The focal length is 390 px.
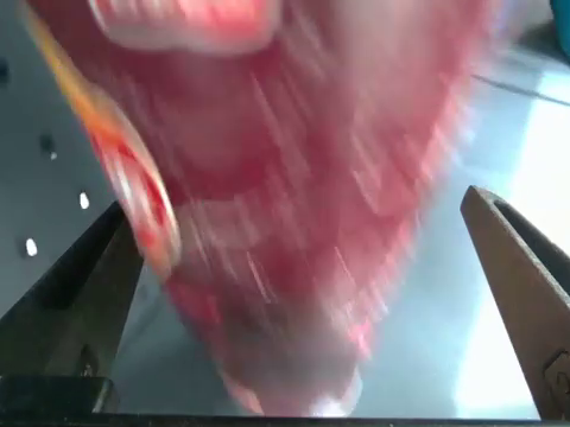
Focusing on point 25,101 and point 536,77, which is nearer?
point 25,101

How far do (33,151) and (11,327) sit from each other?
0.190 feet

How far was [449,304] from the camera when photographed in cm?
21.5

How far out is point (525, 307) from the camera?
0.09m

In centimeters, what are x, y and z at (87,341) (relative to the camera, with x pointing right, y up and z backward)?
(-4.3, -2.8, -8.3)

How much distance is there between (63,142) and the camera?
0.12 m

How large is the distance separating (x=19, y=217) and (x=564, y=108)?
0.40 m

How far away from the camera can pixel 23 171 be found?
11.0 cm

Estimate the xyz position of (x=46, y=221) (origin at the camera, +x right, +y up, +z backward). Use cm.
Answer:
(-7.7, -0.3, -12.3)

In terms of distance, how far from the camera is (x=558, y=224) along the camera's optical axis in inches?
9.84

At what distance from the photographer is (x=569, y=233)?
0.806ft

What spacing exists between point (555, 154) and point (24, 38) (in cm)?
33.4

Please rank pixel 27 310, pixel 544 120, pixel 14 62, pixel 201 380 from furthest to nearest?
pixel 544 120
pixel 201 380
pixel 14 62
pixel 27 310

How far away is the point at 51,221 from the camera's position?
12.5 centimetres

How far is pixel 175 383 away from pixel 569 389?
0.516ft

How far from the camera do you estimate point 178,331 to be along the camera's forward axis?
0.20 meters

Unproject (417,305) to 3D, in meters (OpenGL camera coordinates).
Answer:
(0.073, -0.051, -0.215)

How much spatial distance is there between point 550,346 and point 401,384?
0.11 meters

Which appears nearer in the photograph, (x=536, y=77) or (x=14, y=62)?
(x=14, y=62)

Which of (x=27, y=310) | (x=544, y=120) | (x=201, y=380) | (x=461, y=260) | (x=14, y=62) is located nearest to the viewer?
(x=27, y=310)

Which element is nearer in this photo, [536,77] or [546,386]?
[546,386]

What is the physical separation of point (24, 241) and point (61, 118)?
0.04m

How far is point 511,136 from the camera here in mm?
307
